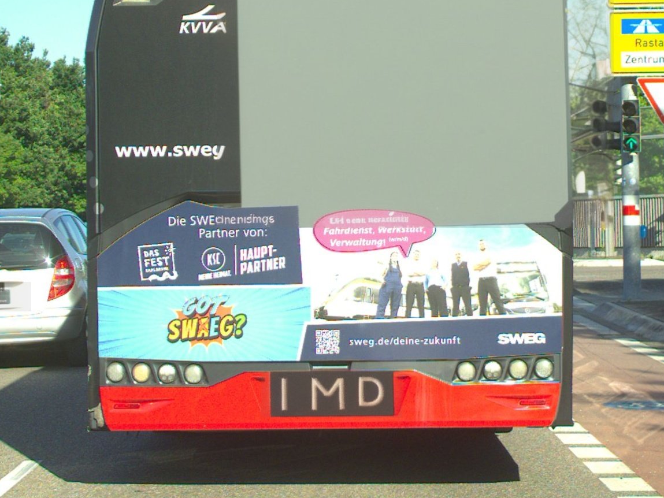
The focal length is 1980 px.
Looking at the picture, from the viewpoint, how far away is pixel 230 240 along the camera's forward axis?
1011 cm

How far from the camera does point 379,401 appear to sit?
10.2 m

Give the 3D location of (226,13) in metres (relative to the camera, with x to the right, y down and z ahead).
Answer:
(-0.54, -1.18, 10.03)

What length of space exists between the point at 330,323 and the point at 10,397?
7.15 meters

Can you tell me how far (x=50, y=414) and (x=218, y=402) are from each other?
17.5 feet

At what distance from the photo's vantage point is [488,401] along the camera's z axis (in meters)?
10.1

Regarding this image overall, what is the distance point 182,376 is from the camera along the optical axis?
10.1m

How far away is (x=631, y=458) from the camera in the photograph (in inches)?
485

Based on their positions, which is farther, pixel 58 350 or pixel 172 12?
pixel 58 350

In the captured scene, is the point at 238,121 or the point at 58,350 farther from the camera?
the point at 58,350

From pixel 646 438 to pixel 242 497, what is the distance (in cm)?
370

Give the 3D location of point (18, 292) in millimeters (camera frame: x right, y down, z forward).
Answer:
(-3002, 414, 19058)

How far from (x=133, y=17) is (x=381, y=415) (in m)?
2.38

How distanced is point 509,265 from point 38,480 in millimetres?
3126

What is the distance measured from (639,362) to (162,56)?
1069cm

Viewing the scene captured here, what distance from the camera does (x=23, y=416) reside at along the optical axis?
15107 mm

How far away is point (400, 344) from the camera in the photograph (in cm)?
1007

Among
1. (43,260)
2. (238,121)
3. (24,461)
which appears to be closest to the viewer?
(238,121)

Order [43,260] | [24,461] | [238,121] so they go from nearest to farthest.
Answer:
[238,121], [24,461], [43,260]

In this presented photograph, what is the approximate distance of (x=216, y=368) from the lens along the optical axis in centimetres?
1009

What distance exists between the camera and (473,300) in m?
10.1

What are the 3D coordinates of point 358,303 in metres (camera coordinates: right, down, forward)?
(0.13, 0.27, 10.05)

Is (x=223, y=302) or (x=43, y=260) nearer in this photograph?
(x=223, y=302)
